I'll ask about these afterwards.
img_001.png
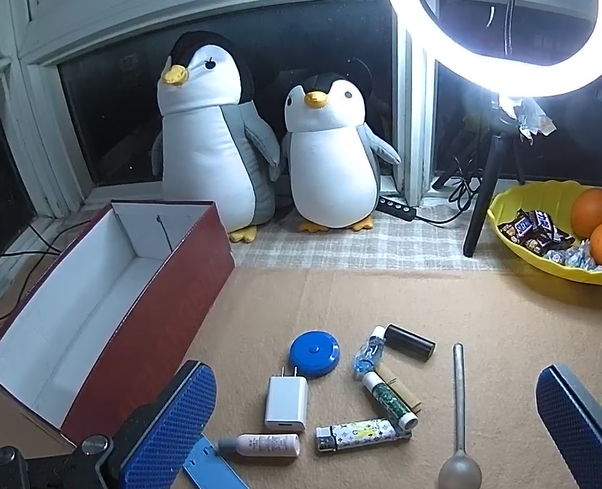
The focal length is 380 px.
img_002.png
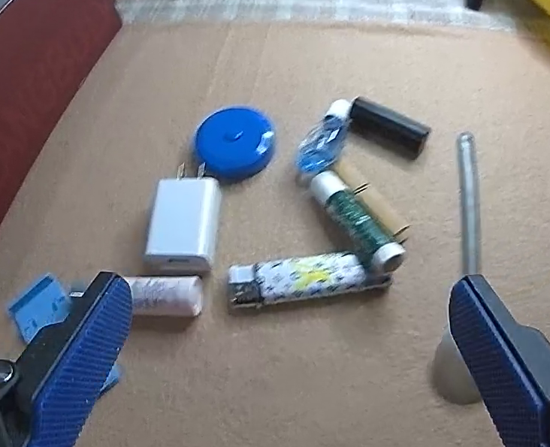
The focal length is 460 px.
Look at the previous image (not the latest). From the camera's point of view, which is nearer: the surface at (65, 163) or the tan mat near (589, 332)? the tan mat near (589, 332)
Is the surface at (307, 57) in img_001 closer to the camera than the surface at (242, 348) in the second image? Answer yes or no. no
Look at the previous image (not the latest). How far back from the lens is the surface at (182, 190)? approx. 0.526 meters
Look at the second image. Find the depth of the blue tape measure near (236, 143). approx. 0.278 meters
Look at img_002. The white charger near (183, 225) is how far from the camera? approx. 0.244 meters
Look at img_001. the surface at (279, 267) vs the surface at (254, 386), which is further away the surface at (279, 267)
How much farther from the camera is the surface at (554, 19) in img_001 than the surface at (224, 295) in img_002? 0.123 meters
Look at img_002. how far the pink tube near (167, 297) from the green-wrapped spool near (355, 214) approx. 0.105 meters
